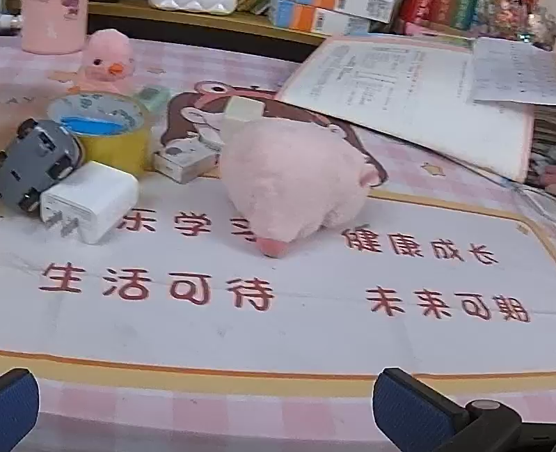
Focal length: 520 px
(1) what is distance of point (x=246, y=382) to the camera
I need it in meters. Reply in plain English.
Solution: The distance from the camera to point (x=246, y=382) is 0.250 m.
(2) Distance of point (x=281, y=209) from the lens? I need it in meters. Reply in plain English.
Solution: The photo places point (x=281, y=209) at a depth of 0.318 m.
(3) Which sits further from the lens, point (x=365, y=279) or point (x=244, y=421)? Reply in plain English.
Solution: Of the two, point (x=244, y=421) and point (x=365, y=279), the farther is point (x=365, y=279).
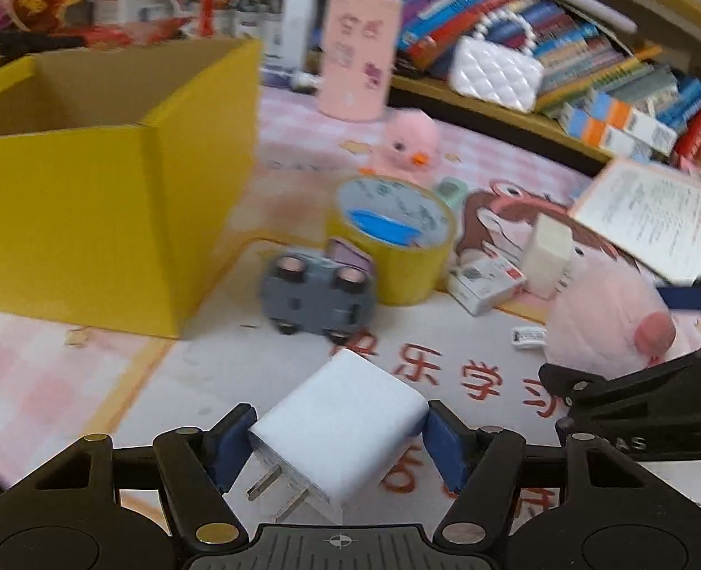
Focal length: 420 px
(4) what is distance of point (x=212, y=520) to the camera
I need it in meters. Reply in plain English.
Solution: The distance from the camera to point (x=212, y=520) is 0.061 m.
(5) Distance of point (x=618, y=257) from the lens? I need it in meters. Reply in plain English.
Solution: The photo places point (x=618, y=257) at a depth of 0.365 m.
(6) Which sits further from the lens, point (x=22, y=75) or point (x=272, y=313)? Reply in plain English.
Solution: Of the two, point (x=272, y=313) and point (x=22, y=75), the farther is point (x=22, y=75).
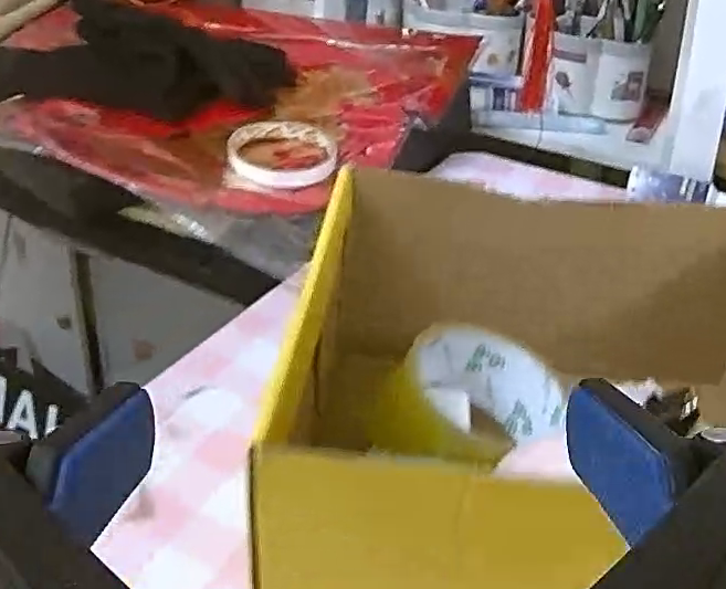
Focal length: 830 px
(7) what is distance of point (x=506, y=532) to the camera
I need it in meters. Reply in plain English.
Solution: The distance from the camera to point (x=506, y=532) is 0.248 m.
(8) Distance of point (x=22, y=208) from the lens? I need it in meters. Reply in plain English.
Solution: The photo places point (x=22, y=208) at a depth of 0.637 m.
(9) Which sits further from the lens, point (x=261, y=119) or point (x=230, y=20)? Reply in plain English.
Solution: Of the two, point (x=230, y=20) and point (x=261, y=119), the farther is point (x=230, y=20).
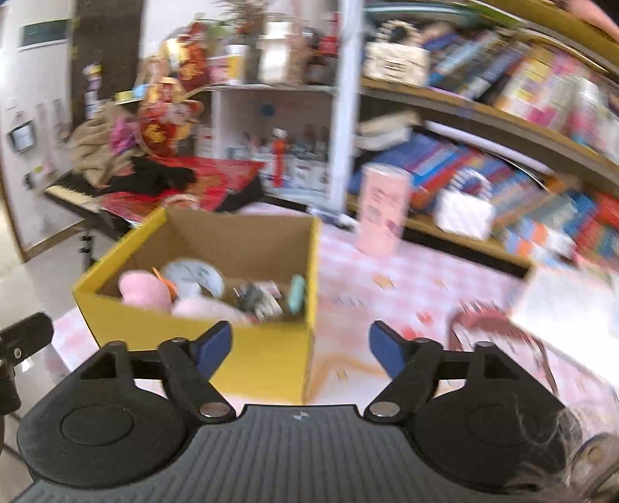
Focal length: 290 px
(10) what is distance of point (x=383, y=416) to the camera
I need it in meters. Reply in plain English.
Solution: The distance from the camera to point (x=383, y=416) is 0.054 m.
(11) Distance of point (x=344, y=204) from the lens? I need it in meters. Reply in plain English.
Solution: The photo places point (x=344, y=204) at a depth of 0.643 m.
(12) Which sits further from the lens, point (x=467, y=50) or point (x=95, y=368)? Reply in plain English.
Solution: Of the two, point (x=95, y=368) and point (x=467, y=50), the farther is point (x=467, y=50).
